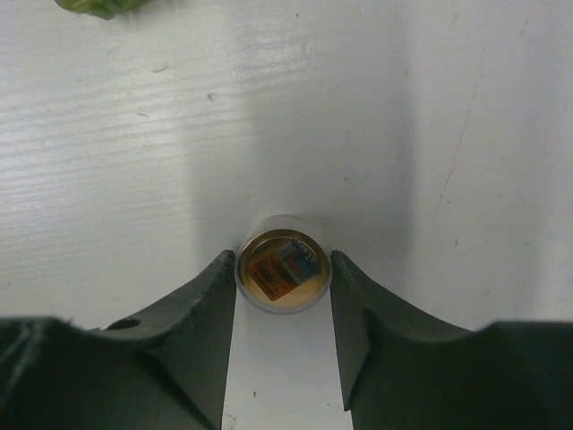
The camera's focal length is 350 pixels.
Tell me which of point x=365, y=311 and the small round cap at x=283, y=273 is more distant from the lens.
the small round cap at x=283, y=273
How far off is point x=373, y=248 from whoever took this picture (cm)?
approximately 14.8 cm
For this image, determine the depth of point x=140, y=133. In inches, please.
approximately 5.4 in
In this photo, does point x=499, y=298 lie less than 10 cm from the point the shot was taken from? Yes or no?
no
